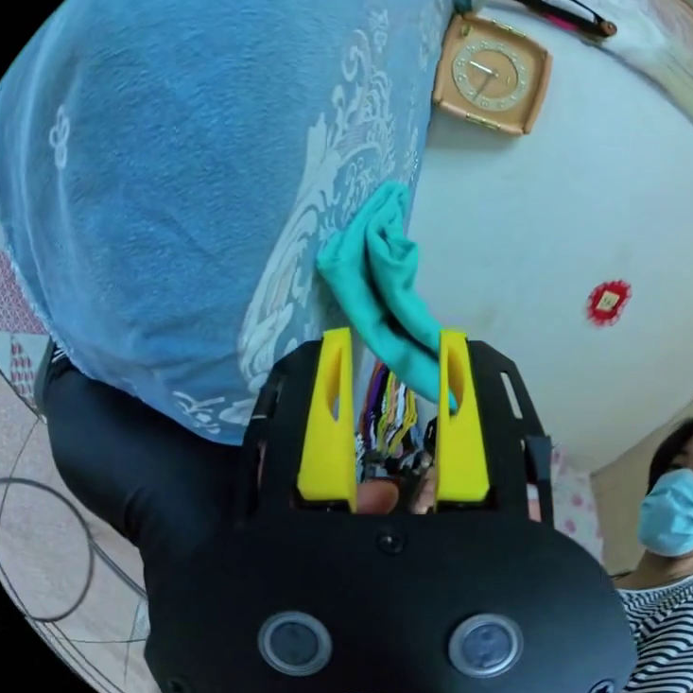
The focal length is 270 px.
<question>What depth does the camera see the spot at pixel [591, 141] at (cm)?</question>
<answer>75.3</answer>
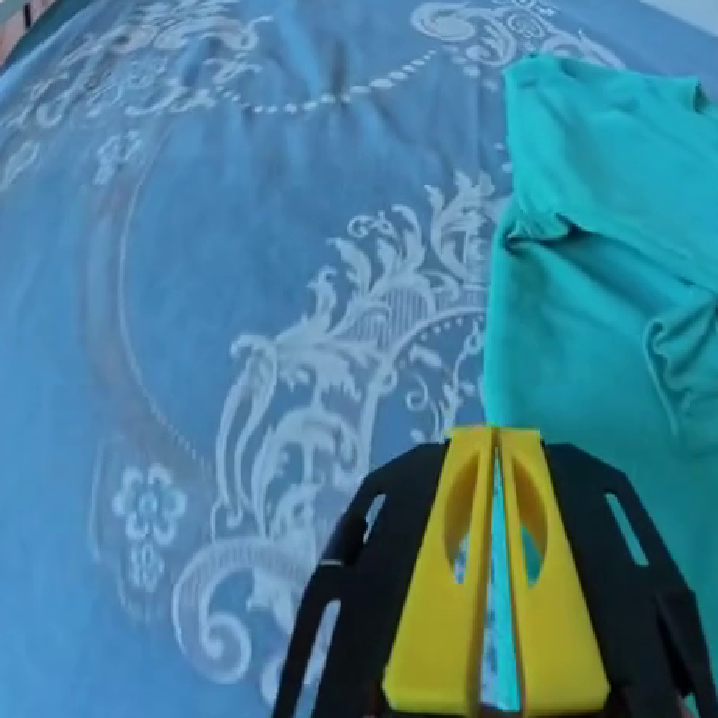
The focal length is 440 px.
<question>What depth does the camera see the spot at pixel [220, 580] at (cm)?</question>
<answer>28.6</answer>
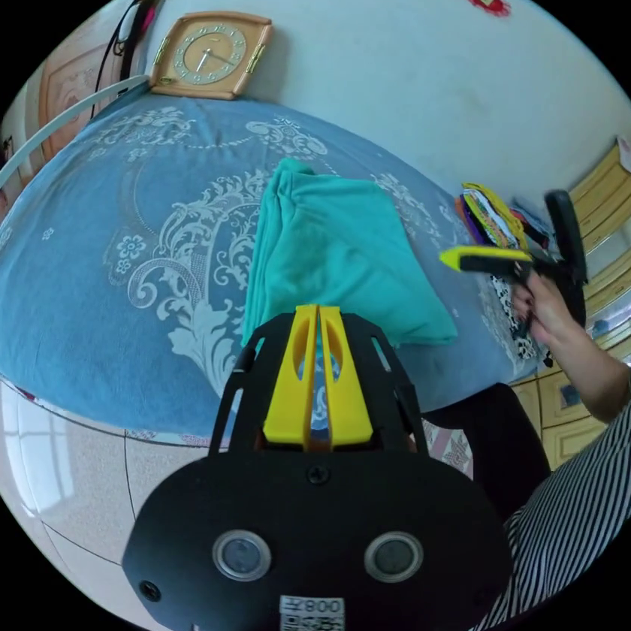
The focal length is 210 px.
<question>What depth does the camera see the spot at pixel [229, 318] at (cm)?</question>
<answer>33.0</answer>
